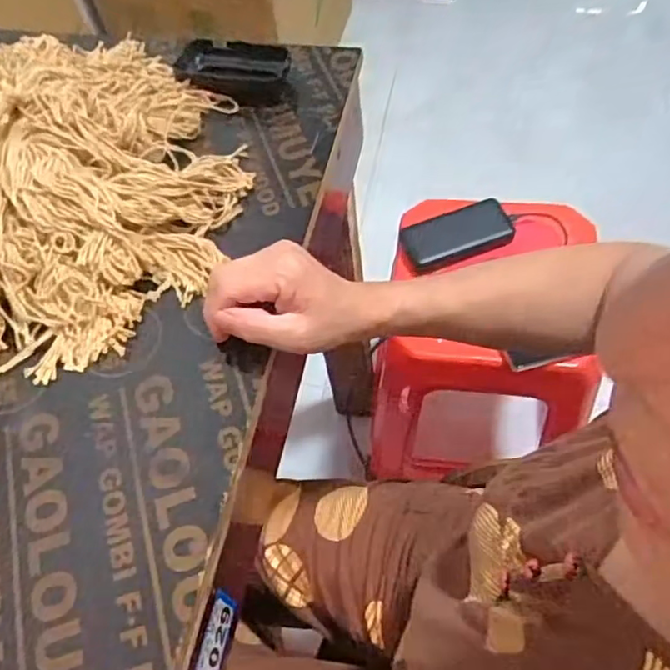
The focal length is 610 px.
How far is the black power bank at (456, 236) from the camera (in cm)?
90.7
